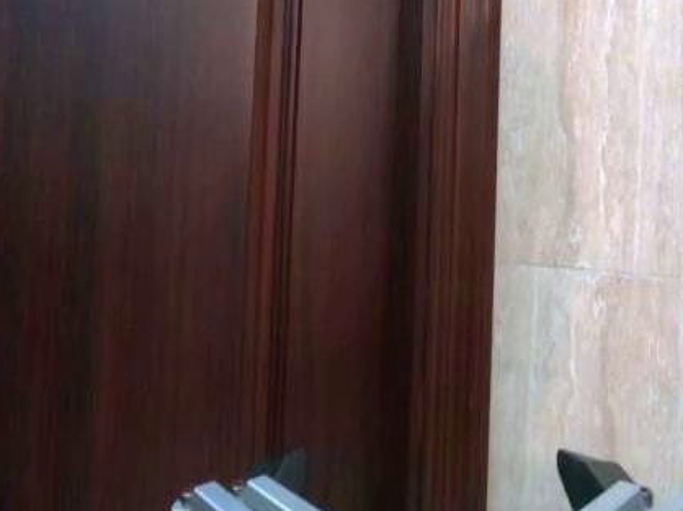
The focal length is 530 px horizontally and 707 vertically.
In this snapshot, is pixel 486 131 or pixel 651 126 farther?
pixel 651 126

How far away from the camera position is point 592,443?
52.9cm

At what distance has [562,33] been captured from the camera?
21.70 inches

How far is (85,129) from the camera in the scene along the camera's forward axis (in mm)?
586

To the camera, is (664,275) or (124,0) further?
(124,0)

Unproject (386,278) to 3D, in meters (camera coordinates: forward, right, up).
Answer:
(0.608, 0.054, -0.020)

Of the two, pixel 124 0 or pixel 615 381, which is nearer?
pixel 615 381

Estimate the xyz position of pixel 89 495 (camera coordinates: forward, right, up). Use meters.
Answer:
(0.573, -0.256, -0.186)

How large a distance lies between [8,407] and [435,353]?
1.398 ft

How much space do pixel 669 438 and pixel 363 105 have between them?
44.4cm

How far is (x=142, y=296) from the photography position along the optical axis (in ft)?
1.93

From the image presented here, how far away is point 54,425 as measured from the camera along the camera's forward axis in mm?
572

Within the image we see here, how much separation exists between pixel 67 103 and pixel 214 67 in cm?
14.7

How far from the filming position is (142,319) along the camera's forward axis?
58.6 centimetres

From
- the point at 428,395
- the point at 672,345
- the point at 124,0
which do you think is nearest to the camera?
the point at 428,395

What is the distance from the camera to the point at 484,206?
20.01 inches

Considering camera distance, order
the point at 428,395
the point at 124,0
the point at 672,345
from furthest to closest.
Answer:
1. the point at 124,0
2. the point at 672,345
3. the point at 428,395

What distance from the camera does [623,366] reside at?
0.54m

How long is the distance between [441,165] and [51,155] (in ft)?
1.29

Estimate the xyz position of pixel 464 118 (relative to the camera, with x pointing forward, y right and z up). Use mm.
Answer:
(511, 122, 100)

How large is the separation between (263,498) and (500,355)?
416 mm

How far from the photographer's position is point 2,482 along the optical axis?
56.4 cm

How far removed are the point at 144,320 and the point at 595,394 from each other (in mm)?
481
